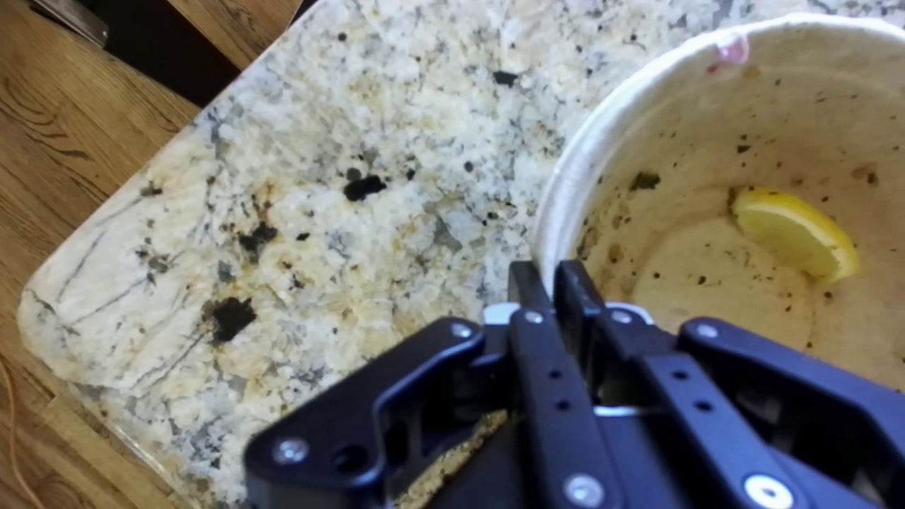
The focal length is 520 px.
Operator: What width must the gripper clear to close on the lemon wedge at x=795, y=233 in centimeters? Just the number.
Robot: 2.5
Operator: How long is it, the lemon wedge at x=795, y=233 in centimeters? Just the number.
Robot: 5.8
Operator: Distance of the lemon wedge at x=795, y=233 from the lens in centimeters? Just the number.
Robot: 20.7
